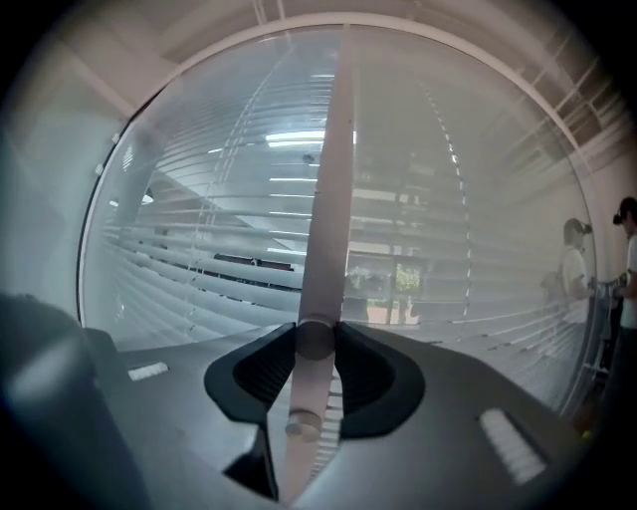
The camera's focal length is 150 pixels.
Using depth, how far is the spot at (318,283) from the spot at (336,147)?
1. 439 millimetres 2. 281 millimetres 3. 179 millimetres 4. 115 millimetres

4. 115 millimetres

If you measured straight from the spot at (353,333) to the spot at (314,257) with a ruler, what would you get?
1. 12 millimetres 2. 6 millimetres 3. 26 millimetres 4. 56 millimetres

4. 56 millimetres

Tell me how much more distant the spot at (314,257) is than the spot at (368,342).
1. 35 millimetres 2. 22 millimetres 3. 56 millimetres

1. 35 millimetres

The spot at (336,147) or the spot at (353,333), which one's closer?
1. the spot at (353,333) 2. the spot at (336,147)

1. the spot at (353,333)

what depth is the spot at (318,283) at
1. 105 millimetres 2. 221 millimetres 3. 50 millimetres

1. 105 millimetres

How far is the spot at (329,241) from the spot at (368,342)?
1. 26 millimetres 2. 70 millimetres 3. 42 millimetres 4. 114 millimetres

2. 70 millimetres

